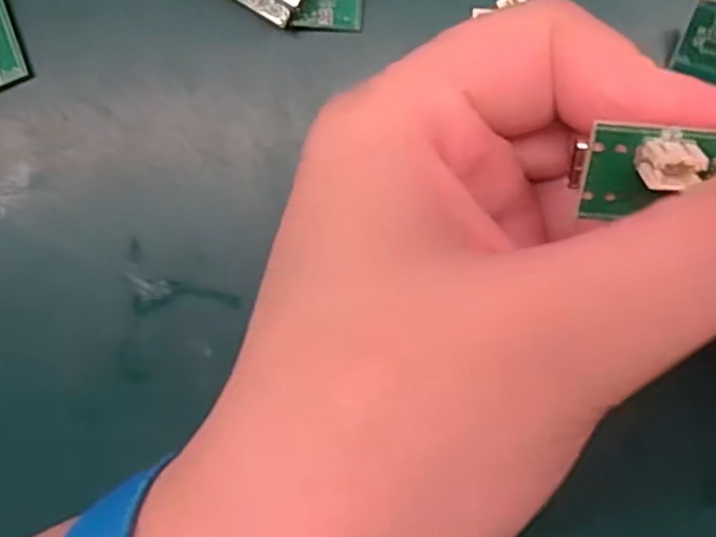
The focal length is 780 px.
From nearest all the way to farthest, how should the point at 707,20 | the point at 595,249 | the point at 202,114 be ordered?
the point at 595,249, the point at 707,20, the point at 202,114

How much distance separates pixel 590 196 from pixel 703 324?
30 mm

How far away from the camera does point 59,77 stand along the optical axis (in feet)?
0.67

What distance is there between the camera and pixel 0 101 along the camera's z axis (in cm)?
20.5

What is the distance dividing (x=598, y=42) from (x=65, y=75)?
13.9 centimetres

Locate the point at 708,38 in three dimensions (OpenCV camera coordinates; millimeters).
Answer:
(78, -51, 166)

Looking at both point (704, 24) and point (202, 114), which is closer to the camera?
point (704, 24)

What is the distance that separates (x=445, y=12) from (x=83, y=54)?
0.09 metres

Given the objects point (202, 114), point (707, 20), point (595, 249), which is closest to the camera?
point (595, 249)

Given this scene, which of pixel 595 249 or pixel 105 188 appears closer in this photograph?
pixel 595 249

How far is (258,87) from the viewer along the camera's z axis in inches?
7.61

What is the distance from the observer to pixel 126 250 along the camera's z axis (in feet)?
0.66

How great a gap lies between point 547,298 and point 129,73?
138 mm

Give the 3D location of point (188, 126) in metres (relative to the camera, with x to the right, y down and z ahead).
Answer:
(-0.042, -0.036, 0.197)

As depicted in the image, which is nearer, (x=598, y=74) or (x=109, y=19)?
(x=598, y=74)

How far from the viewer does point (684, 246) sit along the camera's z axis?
0.11m

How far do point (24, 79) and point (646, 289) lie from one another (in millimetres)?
168

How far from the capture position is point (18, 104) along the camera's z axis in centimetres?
20.4

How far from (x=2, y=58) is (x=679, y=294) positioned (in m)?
0.18

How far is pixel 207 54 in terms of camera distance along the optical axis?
19.6 centimetres

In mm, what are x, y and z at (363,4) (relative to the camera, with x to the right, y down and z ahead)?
(1, -65, 188)

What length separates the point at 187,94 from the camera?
197 millimetres

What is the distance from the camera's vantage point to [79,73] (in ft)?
0.66
